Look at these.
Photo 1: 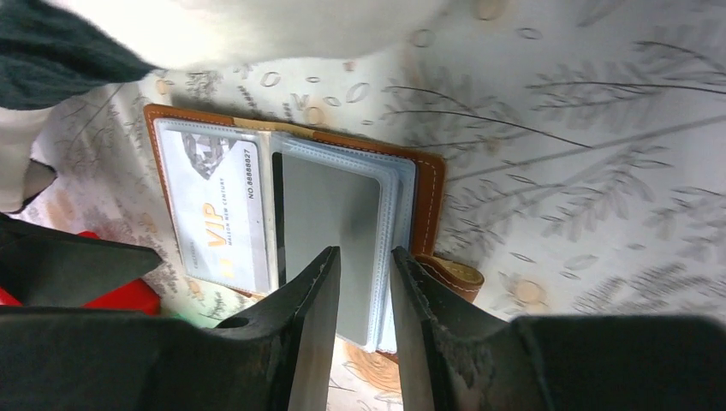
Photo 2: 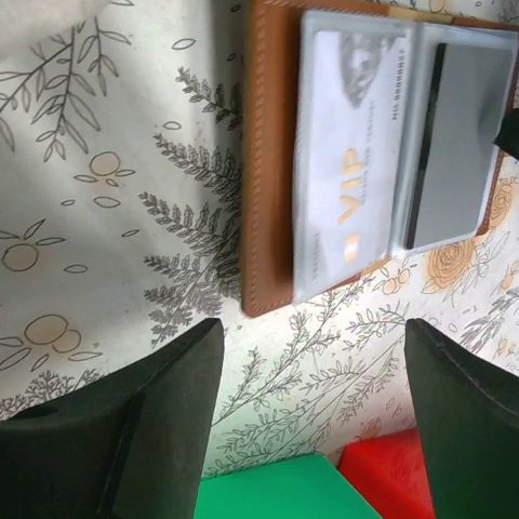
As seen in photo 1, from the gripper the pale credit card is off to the left.
